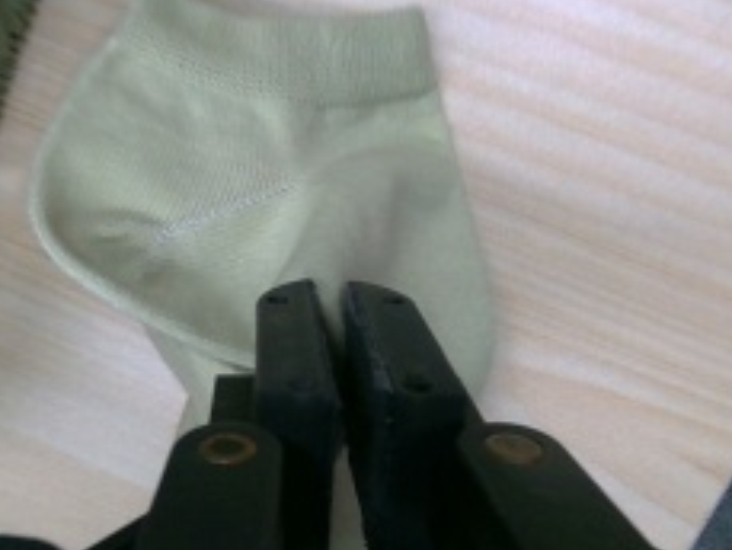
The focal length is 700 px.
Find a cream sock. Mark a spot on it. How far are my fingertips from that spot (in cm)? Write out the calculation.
Where the fingertips would meet: at (322, 337), depth ≈ 11.2 cm
Cream sock: at (247, 161), depth ≈ 16.3 cm
Forward = object depth − fingertip depth = 16.3 − 11.2 = 5.1 cm
Right of the fingertips ≈ -1.3 cm
Down from the fingertips ≈ -3.8 cm
Total distance = √(forward² + right² + down²) = √(5.1² + (-1.3)² + (-3.8)²) = 6.5 cm
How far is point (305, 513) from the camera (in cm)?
8.2
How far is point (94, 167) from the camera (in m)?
0.168
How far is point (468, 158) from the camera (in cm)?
16.0
